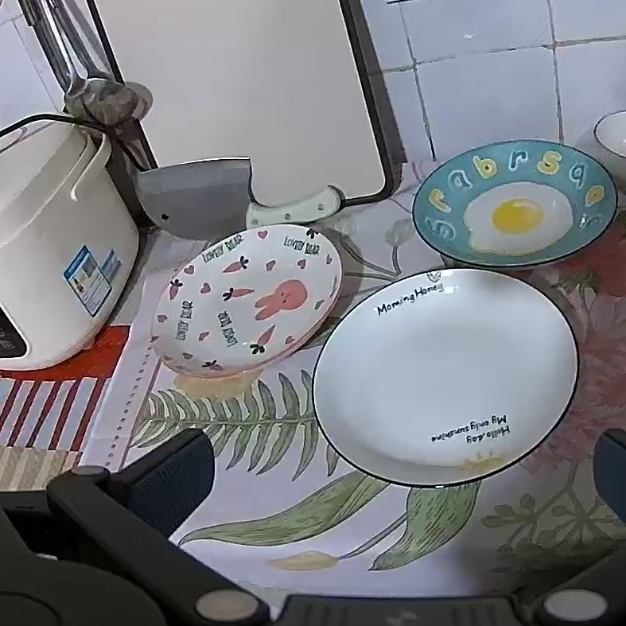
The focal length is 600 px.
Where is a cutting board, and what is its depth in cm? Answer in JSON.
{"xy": [239, 68], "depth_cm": 59.0}
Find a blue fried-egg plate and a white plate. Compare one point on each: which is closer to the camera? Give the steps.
Blue fried-egg plate: at (513, 212), depth ≈ 60.2 cm
White plate: at (444, 374), depth ≈ 48.6 cm
Depths: 48.6 < 60.2
Closer to the camera: white plate
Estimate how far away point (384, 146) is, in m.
0.636
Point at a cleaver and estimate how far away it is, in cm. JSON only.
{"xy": [200, 195], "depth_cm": 67.7}
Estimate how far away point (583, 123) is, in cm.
65.5
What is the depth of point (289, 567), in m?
0.395
